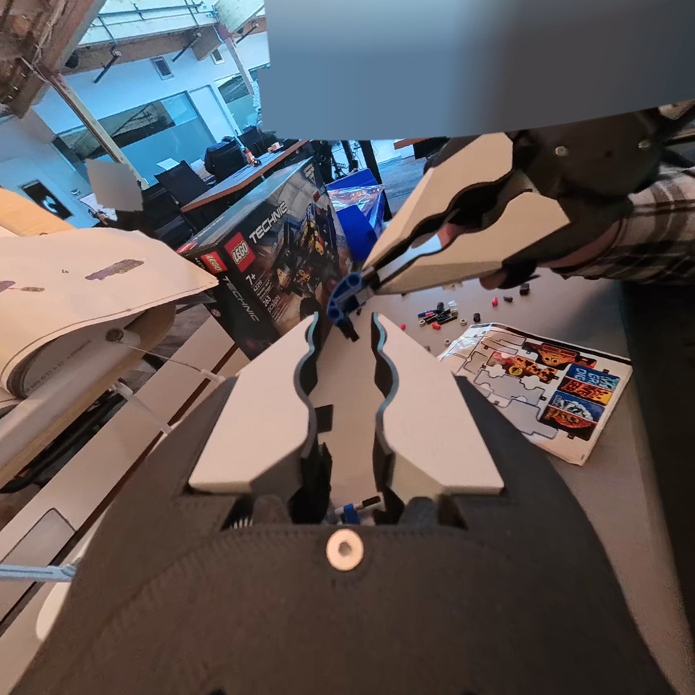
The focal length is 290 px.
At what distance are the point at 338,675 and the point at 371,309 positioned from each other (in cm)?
41.2

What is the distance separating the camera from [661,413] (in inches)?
7.76

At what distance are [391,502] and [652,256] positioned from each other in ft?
0.898

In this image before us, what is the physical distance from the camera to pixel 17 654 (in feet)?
0.873

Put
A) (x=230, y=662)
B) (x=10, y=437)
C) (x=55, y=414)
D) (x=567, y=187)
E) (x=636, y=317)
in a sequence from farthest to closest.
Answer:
(x=636, y=317) → (x=55, y=414) → (x=10, y=437) → (x=567, y=187) → (x=230, y=662)

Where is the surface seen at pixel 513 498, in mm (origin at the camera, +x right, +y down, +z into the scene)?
(34, 31, 60)

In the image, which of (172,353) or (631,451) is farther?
(172,353)

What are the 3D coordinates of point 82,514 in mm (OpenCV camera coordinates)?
(-330, 208, 363)

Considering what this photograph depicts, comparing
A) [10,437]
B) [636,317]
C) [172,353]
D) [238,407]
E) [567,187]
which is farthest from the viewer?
[172,353]

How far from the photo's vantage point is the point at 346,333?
15.0 cm

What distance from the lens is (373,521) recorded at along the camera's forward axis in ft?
0.759

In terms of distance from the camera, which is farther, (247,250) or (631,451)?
(247,250)

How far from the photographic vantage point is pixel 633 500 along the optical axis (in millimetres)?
182

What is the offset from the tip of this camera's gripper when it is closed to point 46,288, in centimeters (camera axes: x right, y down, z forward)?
(-21.1, -2.6, 5.3)

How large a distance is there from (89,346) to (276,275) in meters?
0.180

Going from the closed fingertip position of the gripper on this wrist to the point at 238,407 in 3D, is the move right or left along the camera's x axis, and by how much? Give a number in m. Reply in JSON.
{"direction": "left", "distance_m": 0.031}

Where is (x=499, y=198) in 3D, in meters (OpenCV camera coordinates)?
(0.089, -0.087, 0.170)

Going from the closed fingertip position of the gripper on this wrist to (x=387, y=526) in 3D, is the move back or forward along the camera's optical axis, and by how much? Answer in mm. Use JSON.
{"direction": "back", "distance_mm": 99}

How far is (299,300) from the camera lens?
0.371m

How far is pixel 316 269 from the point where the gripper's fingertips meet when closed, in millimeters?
281

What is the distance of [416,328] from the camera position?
370 mm

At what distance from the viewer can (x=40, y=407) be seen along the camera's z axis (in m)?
0.195

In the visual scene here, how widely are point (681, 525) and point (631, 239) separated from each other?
7.19 inches

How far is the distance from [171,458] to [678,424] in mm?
281

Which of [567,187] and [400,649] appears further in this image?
[567,187]

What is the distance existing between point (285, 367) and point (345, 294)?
0.176ft

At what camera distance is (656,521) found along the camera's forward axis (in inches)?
6.78
